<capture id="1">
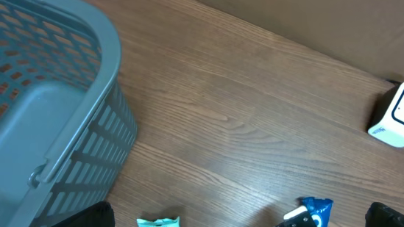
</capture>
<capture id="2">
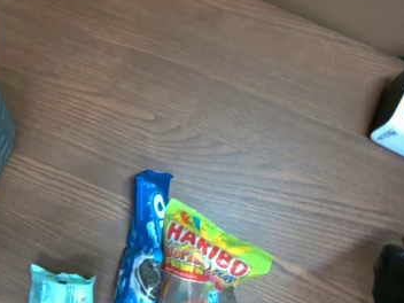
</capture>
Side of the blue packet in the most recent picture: left.
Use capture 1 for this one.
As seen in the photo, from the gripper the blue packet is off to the right.
